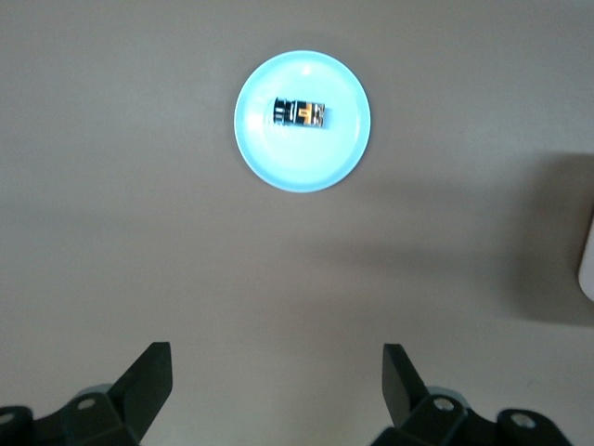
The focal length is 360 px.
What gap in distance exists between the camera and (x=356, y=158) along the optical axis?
0.500m

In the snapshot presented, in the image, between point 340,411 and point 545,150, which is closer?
point 545,150

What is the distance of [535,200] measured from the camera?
1.690 ft

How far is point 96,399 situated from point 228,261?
449 mm

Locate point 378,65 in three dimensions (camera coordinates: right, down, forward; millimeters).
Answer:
(106, -219, 485)

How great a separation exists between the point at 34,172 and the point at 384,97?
526 mm

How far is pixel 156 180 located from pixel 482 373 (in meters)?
0.595

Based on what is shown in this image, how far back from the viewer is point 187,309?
0.574 meters

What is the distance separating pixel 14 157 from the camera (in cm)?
53.2

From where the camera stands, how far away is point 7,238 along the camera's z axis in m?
0.560

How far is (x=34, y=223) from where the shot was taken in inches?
21.77

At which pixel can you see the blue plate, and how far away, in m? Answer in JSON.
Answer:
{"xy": [306, 166], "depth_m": 0.512}

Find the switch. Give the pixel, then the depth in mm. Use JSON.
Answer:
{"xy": [299, 111], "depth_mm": 468}

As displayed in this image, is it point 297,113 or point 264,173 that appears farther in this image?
point 264,173

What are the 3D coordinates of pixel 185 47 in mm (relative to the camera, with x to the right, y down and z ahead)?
(-158, -246, 490)

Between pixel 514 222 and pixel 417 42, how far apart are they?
0.291 meters

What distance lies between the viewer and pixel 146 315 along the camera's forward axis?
57.9 cm

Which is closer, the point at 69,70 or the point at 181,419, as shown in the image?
the point at 69,70

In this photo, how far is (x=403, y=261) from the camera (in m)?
0.543
